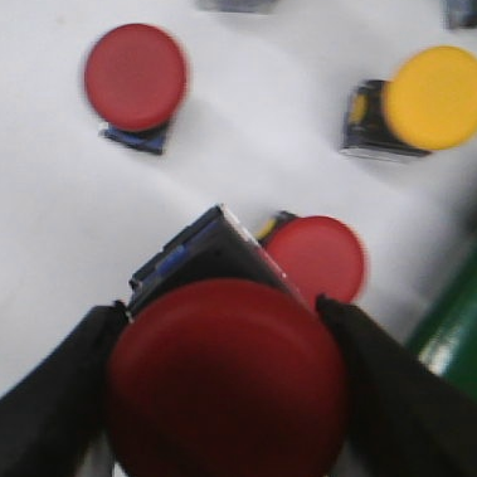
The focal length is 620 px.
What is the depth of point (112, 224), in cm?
29.0
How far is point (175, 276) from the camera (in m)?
0.126
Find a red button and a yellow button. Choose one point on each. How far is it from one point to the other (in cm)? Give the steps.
Red button: pixel (135, 69), depth ≈ 21.8 cm
Yellow button: pixel (437, 100), depth ≈ 22.2 cm
Difference across the image ≈ 10.8 cm
Depth difference = 22.2 - 21.8 = 0.4 cm
Distance = sqrt(difference across the image^2 + depth difference^2) = sqrt(10.8^2 + 0.4^2) = 10.8 cm
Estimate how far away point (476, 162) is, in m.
0.299
